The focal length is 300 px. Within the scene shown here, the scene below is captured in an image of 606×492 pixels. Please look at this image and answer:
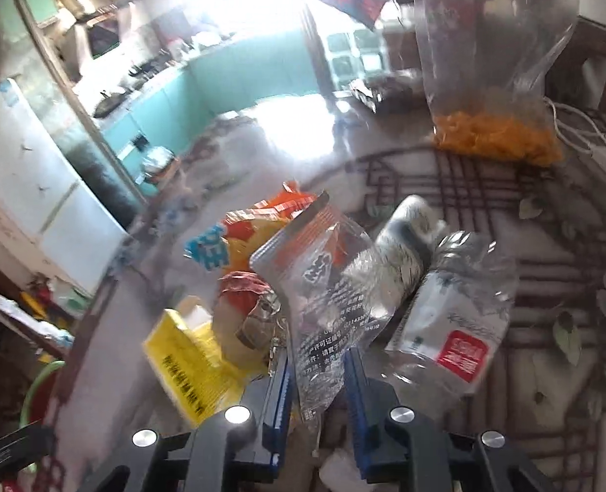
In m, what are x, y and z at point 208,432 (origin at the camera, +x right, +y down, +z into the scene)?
(-0.025, 0.047, 0.065)

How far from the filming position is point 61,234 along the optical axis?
128.3cm

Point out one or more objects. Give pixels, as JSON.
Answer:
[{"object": "clear wrapper", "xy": [321, 307]}]

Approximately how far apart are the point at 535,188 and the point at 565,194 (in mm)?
39

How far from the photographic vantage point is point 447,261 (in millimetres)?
168

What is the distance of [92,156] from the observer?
1464 millimetres

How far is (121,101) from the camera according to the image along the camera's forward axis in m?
1.68

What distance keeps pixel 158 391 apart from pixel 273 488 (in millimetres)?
134

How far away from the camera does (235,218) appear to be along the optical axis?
0.23m

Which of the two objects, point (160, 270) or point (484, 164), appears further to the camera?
point (160, 270)

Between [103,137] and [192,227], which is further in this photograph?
[103,137]

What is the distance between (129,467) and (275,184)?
34.1cm

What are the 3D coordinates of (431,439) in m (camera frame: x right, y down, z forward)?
(0.033, 0.048, 0.060)

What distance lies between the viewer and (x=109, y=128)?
159.8 cm

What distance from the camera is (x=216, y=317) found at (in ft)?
0.59

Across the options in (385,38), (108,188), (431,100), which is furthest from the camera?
(108,188)

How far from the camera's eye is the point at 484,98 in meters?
0.27

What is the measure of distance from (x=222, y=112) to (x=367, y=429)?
3024 mm
